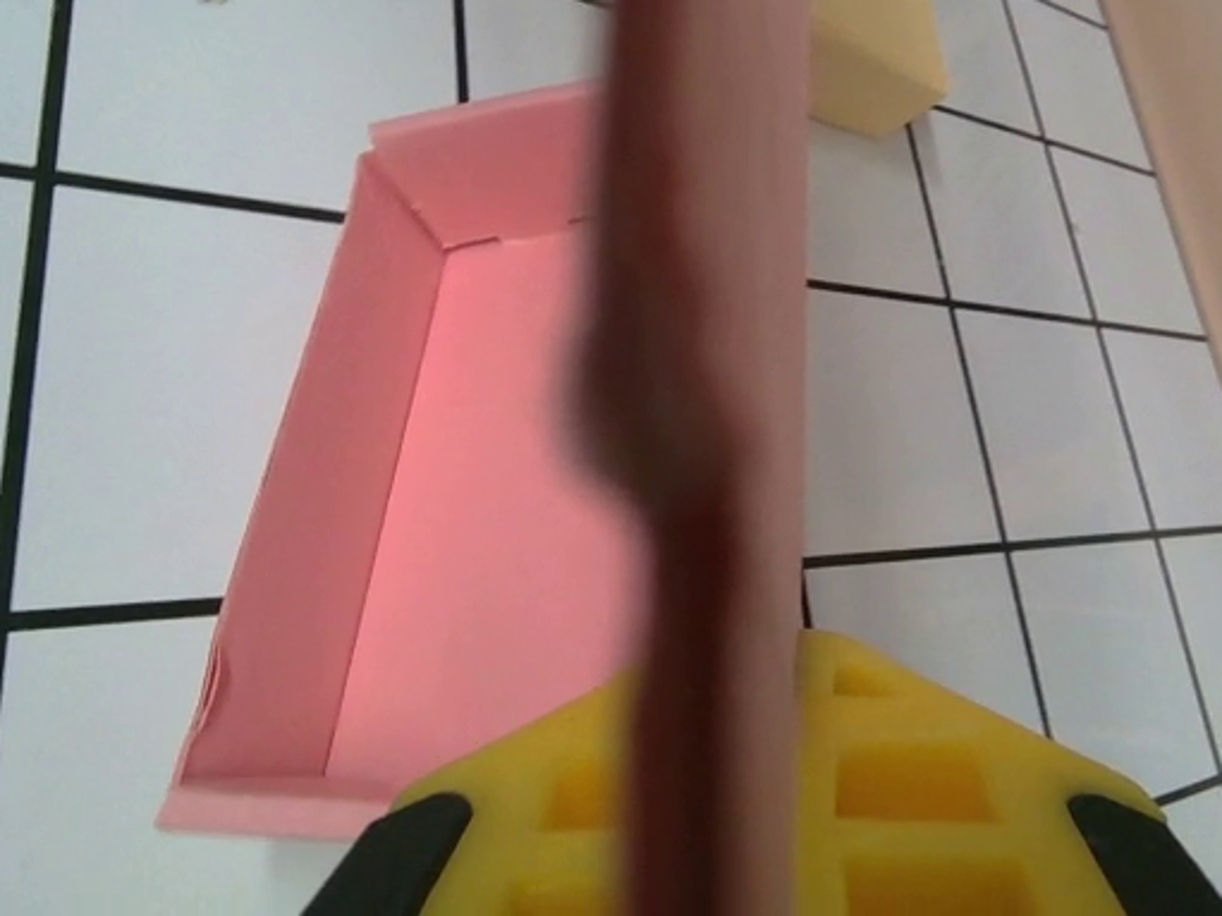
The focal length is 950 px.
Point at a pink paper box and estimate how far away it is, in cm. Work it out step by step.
Location: (436, 579)
Edges: (280, 427), (627, 532)
Apparent size = √((627 − 280)² + (532 − 427)²) = 363 px
Actual size ≈ 7.5 cm
Depth = focal length × actual size ÷ apparent size = 950 × 7.5 ÷ 363 = 19.6 cm
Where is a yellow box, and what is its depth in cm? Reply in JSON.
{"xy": [876, 53], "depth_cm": 34.7}
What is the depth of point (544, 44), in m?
0.313
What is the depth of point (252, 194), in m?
0.241
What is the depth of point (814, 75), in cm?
35.1
